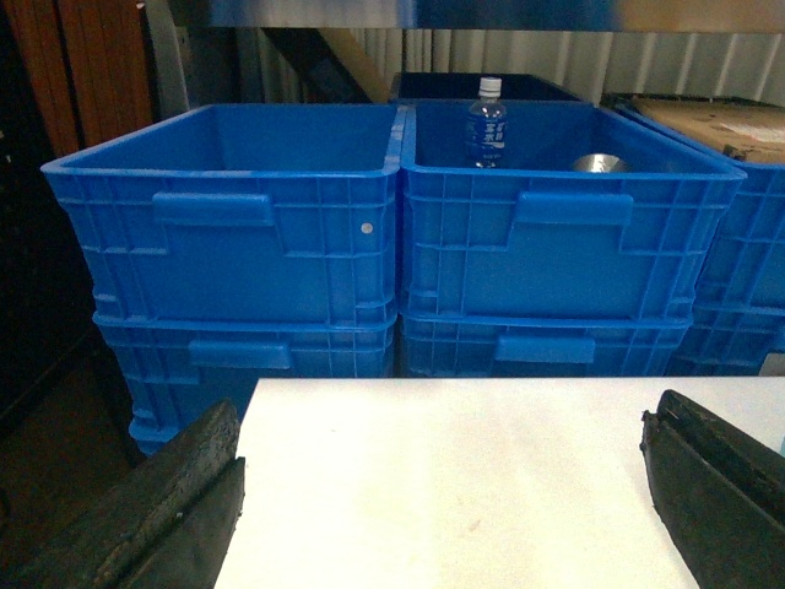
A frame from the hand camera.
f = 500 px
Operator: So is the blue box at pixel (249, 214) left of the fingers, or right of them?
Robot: Confirmed: left.
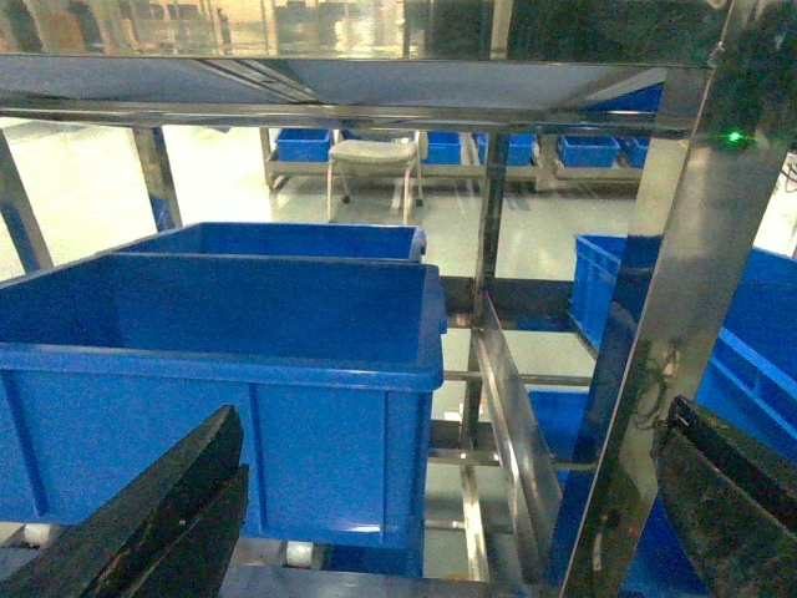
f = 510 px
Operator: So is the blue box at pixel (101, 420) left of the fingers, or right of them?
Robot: Confirmed: left.
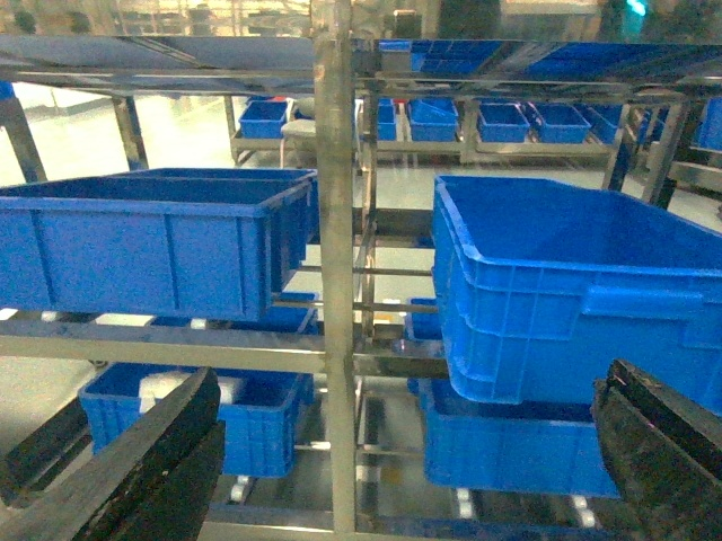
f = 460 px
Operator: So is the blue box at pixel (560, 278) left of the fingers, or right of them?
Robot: Confirmed: right.
